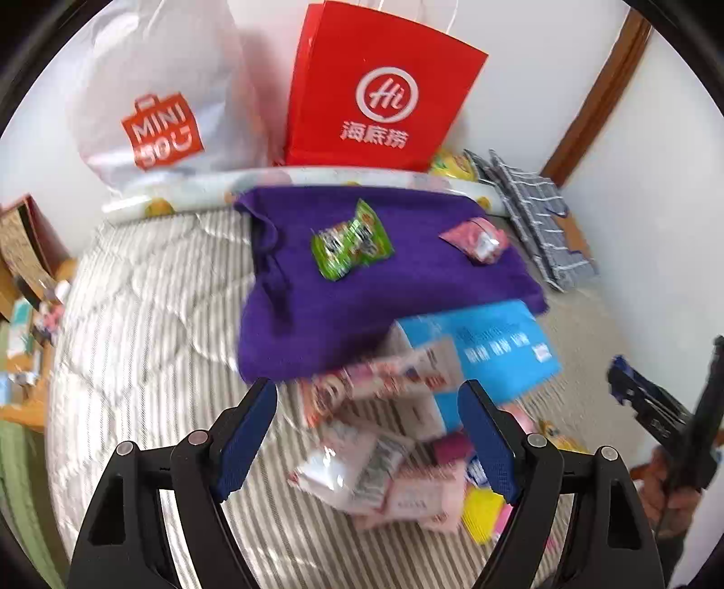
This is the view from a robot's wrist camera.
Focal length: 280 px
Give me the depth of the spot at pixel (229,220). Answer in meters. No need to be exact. Maybe 0.29 m.
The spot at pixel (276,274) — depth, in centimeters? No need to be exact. Estimated at 24 cm.
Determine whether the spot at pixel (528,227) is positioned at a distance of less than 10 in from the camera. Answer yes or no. No.
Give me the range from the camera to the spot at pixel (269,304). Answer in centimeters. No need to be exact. The depth is 20 cm.
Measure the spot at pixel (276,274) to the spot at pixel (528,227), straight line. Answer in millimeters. About 420 mm apart.
